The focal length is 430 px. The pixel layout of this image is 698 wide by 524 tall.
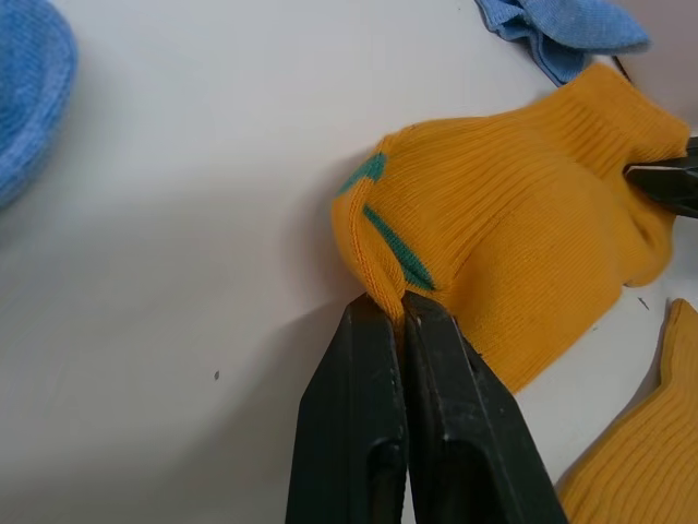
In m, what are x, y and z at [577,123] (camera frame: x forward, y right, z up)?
(0.178, 0.095, 0.056)

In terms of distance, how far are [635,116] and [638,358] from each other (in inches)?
4.00

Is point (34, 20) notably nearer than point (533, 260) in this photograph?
Yes

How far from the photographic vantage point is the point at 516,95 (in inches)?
7.61

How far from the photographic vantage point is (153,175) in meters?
0.093

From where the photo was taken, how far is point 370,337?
7.4cm

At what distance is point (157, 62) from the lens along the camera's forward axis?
0.337 feet

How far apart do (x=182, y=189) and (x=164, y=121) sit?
18 millimetres

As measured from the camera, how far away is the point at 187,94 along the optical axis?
0.342 feet

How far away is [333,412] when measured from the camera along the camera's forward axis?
0.062 meters

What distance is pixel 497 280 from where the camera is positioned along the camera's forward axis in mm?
113

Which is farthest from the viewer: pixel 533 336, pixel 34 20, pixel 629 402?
pixel 629 402

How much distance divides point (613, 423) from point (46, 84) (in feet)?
0.589

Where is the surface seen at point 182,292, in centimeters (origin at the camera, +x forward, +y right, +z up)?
(8.9, -3.4, -0.7)

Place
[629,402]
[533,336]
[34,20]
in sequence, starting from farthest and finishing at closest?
[629,402]
[533,336]
[34,20]

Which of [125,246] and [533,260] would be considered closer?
[125,246]

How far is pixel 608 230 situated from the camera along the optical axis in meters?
0.156

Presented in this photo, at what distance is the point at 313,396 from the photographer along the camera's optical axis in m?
0.066

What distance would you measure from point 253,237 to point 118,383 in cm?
4.0

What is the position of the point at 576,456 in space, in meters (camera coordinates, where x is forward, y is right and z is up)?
(0.129, 0.069, -0.059)

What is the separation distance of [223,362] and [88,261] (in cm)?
3.2

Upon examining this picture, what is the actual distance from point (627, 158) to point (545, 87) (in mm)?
58

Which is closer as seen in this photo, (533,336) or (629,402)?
(533,336)
